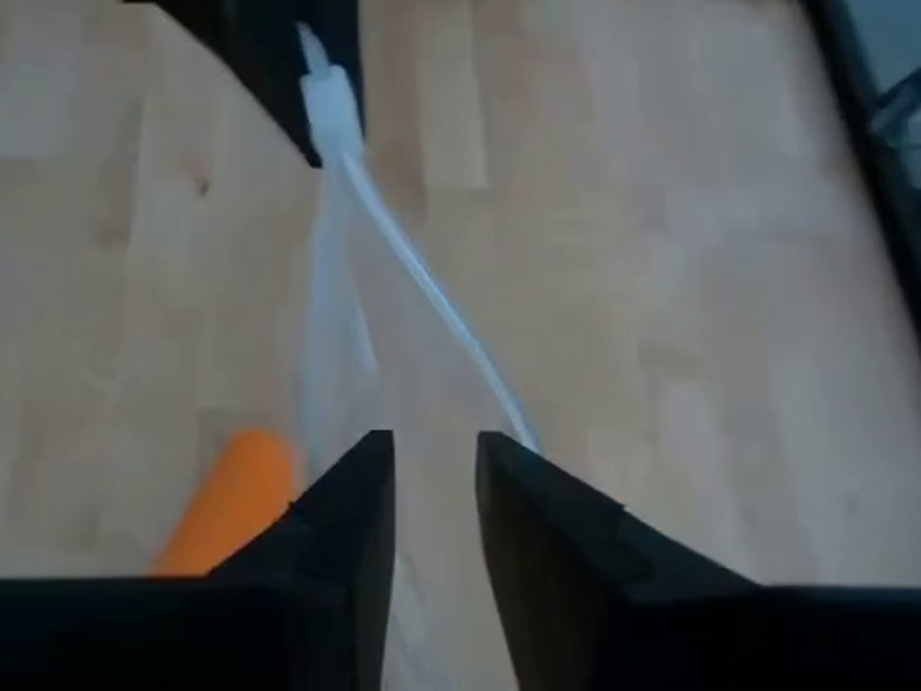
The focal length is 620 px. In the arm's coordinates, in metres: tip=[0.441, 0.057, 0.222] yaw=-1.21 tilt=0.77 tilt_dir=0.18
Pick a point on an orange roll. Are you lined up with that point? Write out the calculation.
Orange roll: pixel (246, 492)
Where the gripper would land, going straight down: (319, 553)
Offset right in the image ≈ -0.038 m
Offset up in the image ≈ 0.027 m
Image right, in the arm's axes = (cos(yaw), sin(yaw)) = (cos(-1.21), sin(-1.21)) = (0.353, -0.936)
Image up, in the arm's axes = (-sin(yaw), cos(yaw)) = (0.936, 0.353)
Move = offset right × image right + offset up × image up = -0.038 × (0.353, -0.936) + 0.027 × (0.936, 0.353) = (0.012, 0.045) m
New position = tip + move = (0.441, 0.057) + (0.012, 0.045) = (0.453, 0.102) m
Distance to move = √(0.012² + 0.045²) = 0.047 m
Lined up (within 0.02 m)? 0.047 ≥ 0.02, so no
